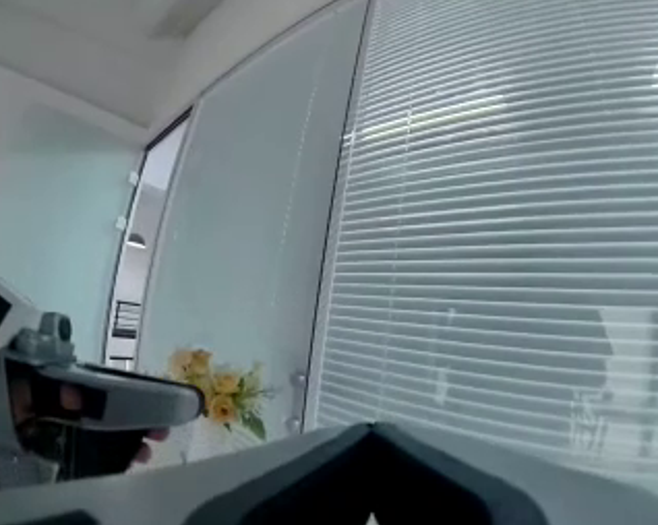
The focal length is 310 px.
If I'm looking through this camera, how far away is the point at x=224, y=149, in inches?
47.3 in
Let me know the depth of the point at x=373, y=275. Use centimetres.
61.6 cm
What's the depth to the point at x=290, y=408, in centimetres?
69.3 cm
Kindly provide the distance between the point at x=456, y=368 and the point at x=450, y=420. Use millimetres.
88 mm
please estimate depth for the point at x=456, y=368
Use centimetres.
46.5 cm
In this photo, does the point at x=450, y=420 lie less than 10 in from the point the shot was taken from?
no
